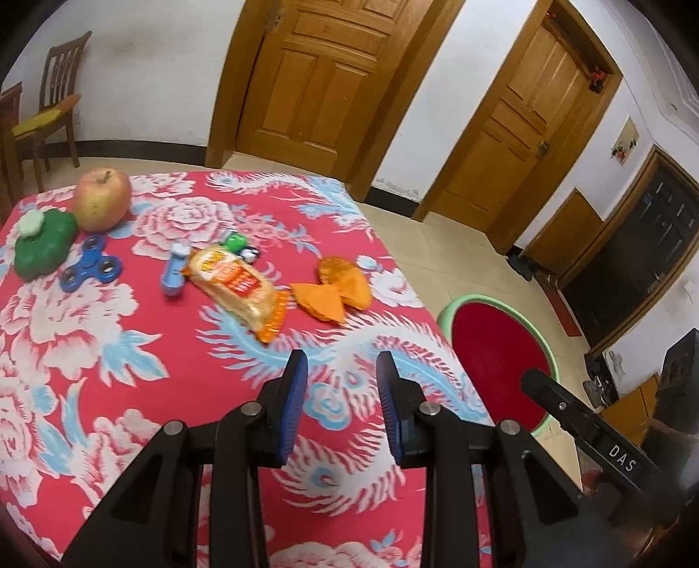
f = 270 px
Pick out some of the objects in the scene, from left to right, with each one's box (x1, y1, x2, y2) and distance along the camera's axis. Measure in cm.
1. small blue toy: [161, 242, 191, 297], 18.5 cm
2. packaged bread snack: [187, 245, 288, 343], 19.6 cm
3. orange pumpkin piece: [291, 283, 345, 324], 22.6 cm
4. orange pumpkin piece: [318, 256, 356, 284], 24.8 cm
5. orange pumpkin piece: [337, 267, 372, 310], 23.8 cm
6. brown wooden door: [434, 27, 587, 232], 153.2 cm

